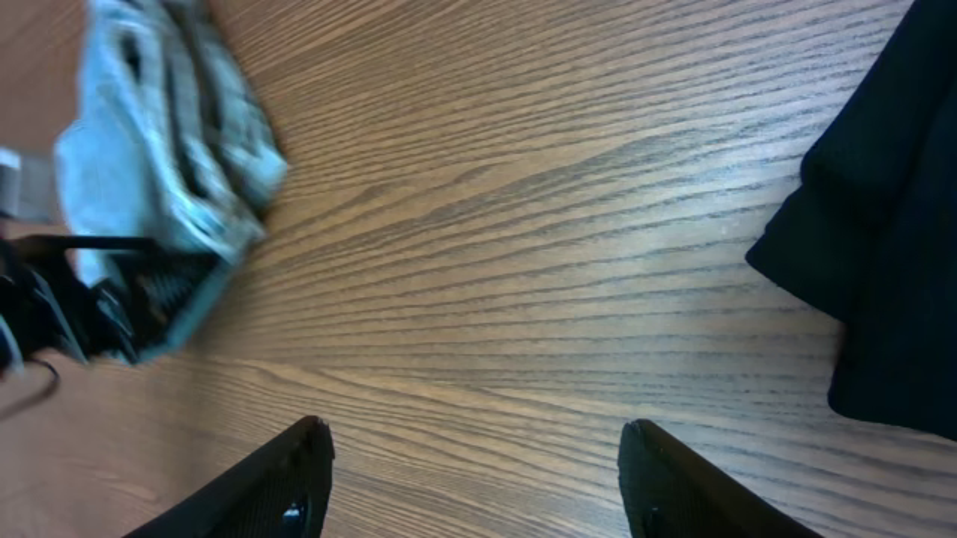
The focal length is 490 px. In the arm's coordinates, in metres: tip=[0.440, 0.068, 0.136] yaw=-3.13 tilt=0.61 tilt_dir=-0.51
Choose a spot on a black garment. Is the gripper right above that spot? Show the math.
Black garment: at (856, 248)
Where the gripper would land: (641, 307)
Error right in the image ~ 0.071 m
Error up in the image ~ 0.032 m
Image right, in the arm's axes = (cos(yaw), sin(yaw)) = (cos(-3.13), sin(-3.13)) = (-1.000, -0.012)
Image up, in the arm's axes = (-sin(yaw), cos(yaw)) = (0.012, -1.000)
Move = error right * image right + error up * image up = 0.071 * (-1.000, -0.012) + 0.032 * (0.012, -1.000) = (-0.071, -0.033) m
Goal = tip + move = (0.440, 0.068) + (-0.071, -0.033) = (0.369, 0.035) m
Length of the move = sqrt((-0.071)**2 + (-0.033)**2) = 0.078 m
Lined up (within 0.02 m)? 0.078 >= 0.02, so no
